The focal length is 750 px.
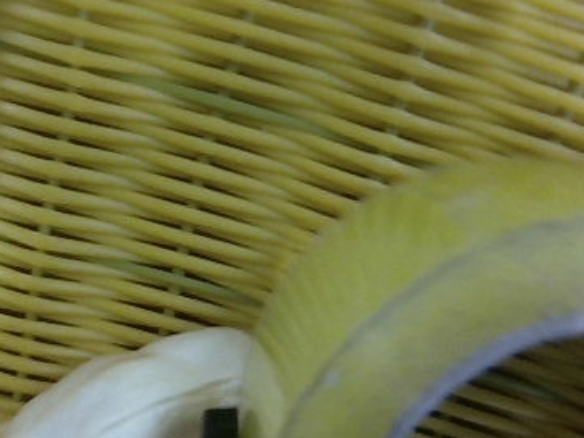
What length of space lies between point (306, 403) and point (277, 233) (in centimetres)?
6.5

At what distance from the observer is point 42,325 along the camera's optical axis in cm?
18.8

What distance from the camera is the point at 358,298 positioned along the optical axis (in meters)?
0.127

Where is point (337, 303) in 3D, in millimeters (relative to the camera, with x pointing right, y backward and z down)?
(8, -131, 14)

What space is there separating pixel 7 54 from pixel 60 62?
12 mm

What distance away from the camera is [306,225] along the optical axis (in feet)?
0.580

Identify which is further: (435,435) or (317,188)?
(435,435)

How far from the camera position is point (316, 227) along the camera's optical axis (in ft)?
0.580

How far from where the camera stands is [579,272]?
11.7 cm

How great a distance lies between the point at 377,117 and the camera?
16.6 centimetres

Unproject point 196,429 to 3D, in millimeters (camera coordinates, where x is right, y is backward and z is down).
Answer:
(-21, -165, 46)

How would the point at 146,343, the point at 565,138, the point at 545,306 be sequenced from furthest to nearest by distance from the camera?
the point at 146,343 → the point at 565,138 → the point at 545,306

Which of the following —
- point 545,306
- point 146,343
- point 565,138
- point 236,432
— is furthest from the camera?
point 146,343

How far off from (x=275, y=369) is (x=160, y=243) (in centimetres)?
5.9

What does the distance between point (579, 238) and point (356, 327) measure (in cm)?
3.7

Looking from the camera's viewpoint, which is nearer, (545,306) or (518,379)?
(545,306)

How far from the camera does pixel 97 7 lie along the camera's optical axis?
6.18 inches

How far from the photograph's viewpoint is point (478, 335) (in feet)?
0.384

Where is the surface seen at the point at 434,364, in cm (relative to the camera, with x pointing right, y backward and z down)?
(2.1, -11.7, 2.2)

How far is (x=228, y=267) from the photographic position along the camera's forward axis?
0.183m

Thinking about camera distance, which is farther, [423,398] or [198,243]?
[198,243]

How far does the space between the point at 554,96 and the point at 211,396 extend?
0.099m

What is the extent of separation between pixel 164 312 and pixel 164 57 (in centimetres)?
6.5
